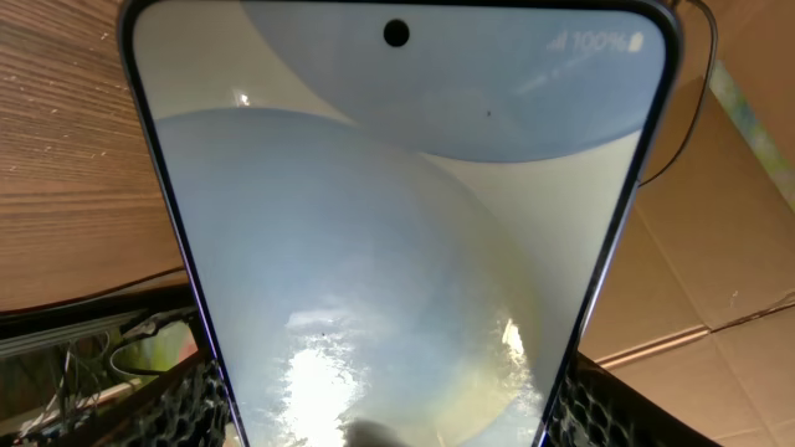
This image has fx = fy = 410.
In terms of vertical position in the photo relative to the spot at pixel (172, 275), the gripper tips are further down.
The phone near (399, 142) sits 5.7 cm from the gripper's fingertips.
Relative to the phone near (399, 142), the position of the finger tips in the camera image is lower.
